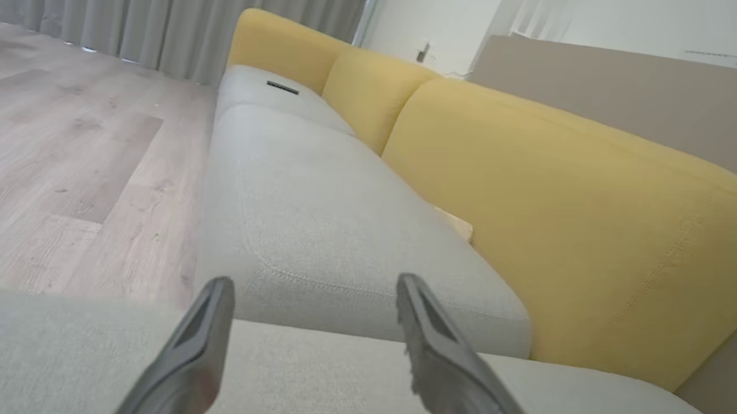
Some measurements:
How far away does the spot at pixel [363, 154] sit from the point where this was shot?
about 132 centimetres

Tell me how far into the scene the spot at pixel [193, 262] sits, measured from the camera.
about 104 centimetres

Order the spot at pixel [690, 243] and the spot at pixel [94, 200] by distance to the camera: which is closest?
the spot at pixel [690, 243]

